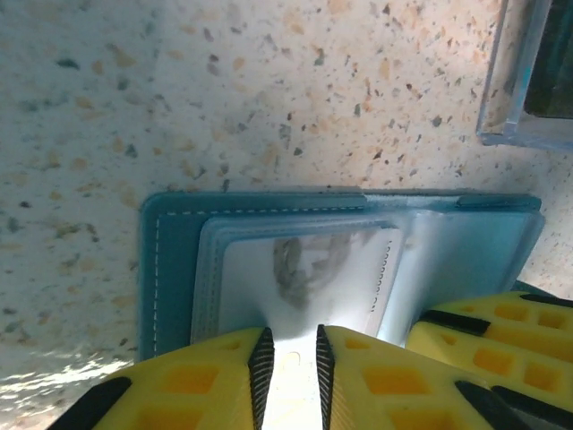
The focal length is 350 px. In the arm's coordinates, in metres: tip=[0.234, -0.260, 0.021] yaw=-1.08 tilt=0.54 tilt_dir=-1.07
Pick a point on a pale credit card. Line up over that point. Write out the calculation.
Pale credit card: at (305, 269)
Where the gripper would land: (284, 333)
Error right in the picture ≈ 0.008 m
Error up in the picture ≈ 0.019 m
Picture right, in the arm's axes = (cos(yaw), sin(yaw)) = (cos(-1.08), sin(-1.08)) = (0.471, -0.882)
Picture up, in the arm's axes = (-sin(yaw), cos(yaw)) = (0.882, 0.471)
Move = error right * picture right + error up * picture up = 0.008 * (0.471, -0.882) + 0.019 * (0.882, 0.471) = (0.021, 0.002) m
Target = tip + move = (0.234, -0.260) + (0.021, 0.002) = (0.255, -0.258) m
Length of the move = sqrt(0.021^2 + 0.002^2) = 0.021 m
Lined up already (within 0.02 m)? 0.021 >= 0.02, so no
